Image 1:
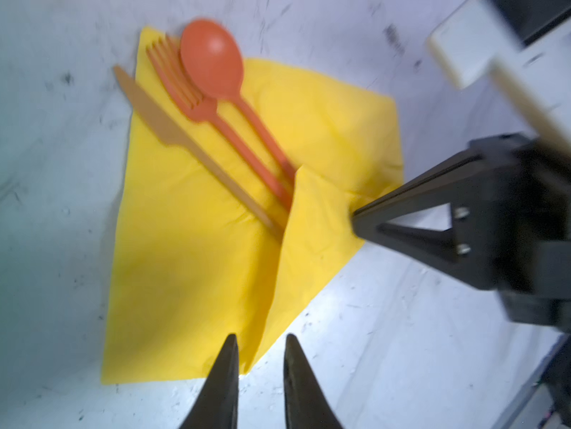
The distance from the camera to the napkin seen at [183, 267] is 14.0 cm.
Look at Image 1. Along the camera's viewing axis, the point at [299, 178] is 16.4 cm out.
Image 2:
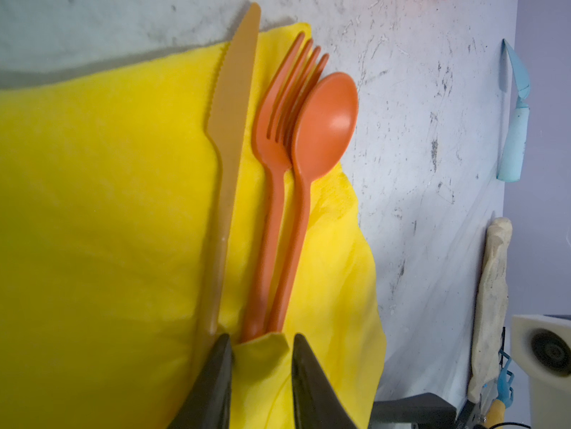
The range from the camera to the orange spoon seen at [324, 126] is 10.5 cm.
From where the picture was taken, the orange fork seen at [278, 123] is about 9.7 cm away.
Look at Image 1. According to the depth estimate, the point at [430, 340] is 21.2 cm from the camera.
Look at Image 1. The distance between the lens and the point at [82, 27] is 13.4 cm.
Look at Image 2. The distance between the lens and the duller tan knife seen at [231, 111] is 8.4 cm.
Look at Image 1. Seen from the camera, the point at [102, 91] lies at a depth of 13.5 cm.
